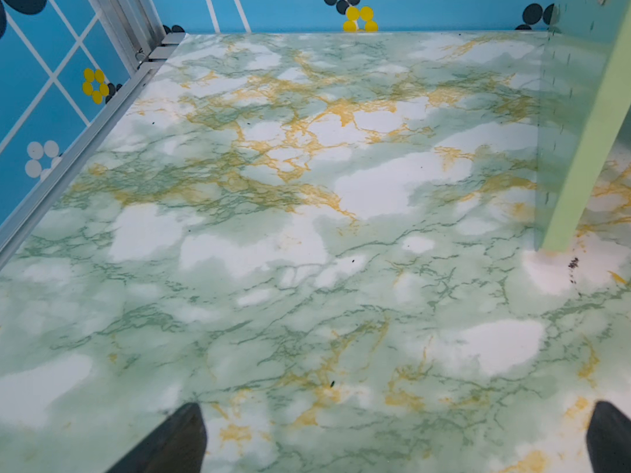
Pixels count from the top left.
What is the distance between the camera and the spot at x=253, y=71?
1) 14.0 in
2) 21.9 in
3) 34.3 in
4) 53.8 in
1)
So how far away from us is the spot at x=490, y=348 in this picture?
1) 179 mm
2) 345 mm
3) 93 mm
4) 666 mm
1)
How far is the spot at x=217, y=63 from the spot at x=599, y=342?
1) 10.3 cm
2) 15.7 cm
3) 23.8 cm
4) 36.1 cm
4)
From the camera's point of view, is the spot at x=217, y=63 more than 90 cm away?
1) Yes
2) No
2)
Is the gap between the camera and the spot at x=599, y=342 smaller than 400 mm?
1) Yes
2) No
1)
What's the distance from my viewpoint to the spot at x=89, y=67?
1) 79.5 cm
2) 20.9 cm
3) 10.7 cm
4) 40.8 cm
4)
